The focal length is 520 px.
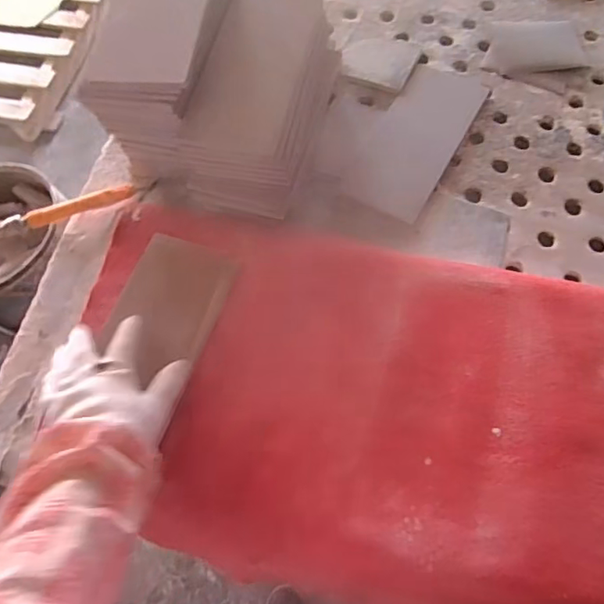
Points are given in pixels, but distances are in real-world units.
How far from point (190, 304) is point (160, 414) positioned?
0.455ft

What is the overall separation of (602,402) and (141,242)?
57.5cm

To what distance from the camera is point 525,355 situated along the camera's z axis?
0.566m

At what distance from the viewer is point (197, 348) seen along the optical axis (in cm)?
61.1

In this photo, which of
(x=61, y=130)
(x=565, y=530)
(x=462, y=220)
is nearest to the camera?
(x=565, y=530)

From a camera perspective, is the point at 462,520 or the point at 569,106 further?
the point at 569,106

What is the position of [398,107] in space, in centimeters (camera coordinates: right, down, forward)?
(14.7, -29.8, 76.5)

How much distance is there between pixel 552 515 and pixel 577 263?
1.056 ft

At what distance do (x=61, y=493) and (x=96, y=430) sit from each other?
0.169 feet

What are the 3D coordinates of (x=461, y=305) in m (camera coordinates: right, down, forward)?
(0.183, 0.003, 0.587)

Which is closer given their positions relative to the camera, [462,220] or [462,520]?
[462,520]

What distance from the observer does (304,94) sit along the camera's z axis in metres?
0.656

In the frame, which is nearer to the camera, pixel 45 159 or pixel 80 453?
pixel 80 453

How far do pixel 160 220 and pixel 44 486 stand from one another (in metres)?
0.352

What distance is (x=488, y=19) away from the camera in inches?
31.98

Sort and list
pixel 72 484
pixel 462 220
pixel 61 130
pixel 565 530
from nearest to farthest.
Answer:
pixel 72 484 < pixel 565 530 < pixel 462 220 < pixel 61 130

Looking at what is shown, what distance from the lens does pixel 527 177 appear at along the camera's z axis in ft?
2.324

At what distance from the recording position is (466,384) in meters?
0.568

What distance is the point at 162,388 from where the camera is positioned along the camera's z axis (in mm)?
567

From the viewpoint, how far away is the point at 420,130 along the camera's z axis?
74.7 centimetres

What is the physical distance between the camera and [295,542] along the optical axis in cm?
55.5

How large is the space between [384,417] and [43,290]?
483 millimetres

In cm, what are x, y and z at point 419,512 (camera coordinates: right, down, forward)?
(12.0, 20.9, 54.0)
